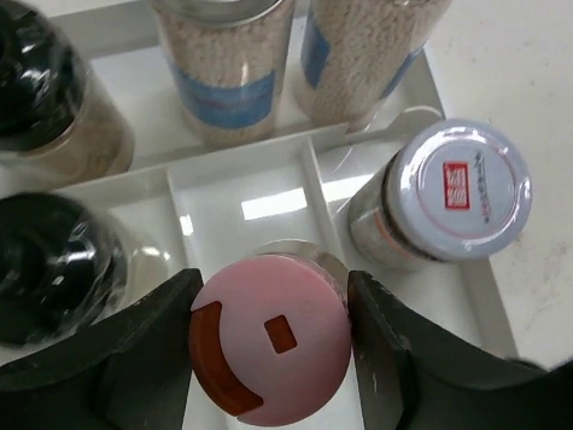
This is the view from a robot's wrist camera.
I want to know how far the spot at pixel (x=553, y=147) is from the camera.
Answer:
31.7 cm
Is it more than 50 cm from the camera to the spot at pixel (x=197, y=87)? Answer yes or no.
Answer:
no
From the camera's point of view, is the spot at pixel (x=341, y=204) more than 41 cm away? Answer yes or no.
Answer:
no
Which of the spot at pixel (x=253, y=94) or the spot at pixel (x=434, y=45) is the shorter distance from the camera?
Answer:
the spot at pixel (x=253, y=94)
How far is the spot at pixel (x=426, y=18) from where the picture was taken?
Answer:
18.8 cm
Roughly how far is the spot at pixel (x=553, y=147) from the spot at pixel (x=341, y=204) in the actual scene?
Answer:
15.4 cm
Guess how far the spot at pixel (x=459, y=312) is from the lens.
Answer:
28.7 cm
